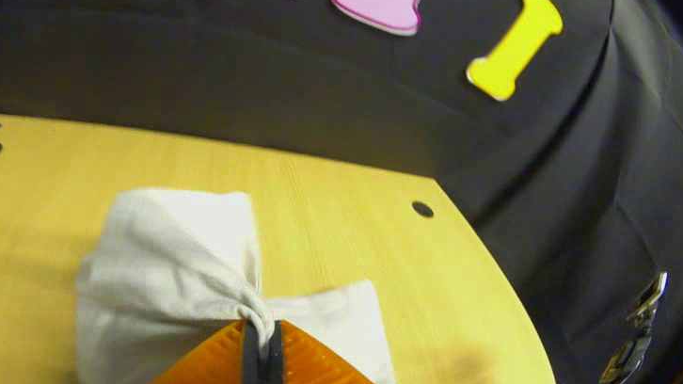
which nearer the point at [215, 61] or the point at [30, 292]: point at [30, 292]
farther object (the point at [85, 150] | the point at [186, 264]): point at [85, 150]
the point at [412, 91]/the point at [102, 33] farther from lens: point at [412, 91]
est. distance the point at [85, 150] to the point at [412, 91] (m): 0.584
